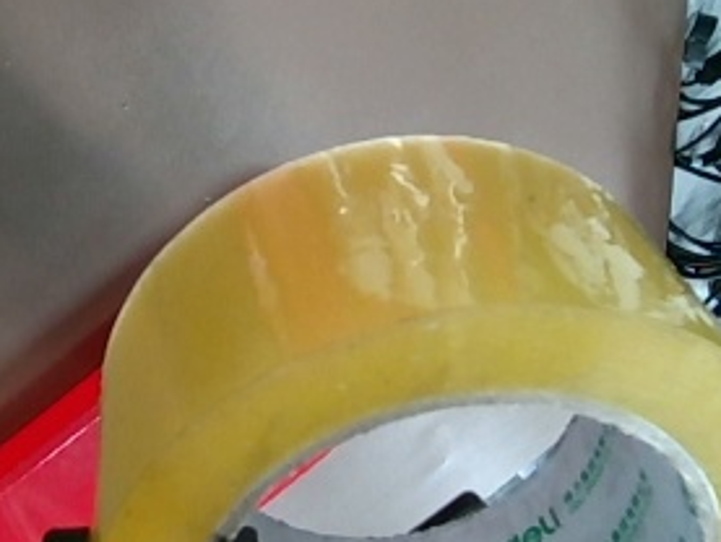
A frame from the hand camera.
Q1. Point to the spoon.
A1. Not in view.

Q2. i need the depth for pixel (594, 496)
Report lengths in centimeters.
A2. 19.9 cm.

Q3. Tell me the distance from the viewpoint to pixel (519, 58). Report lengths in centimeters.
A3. 58.6 cm.

